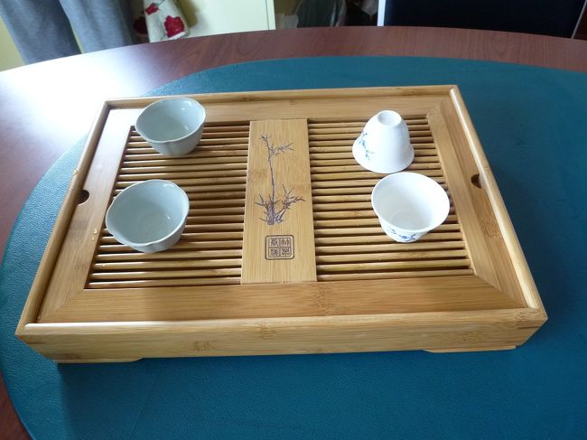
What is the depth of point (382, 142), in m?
0.38
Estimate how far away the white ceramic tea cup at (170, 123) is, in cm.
42.4
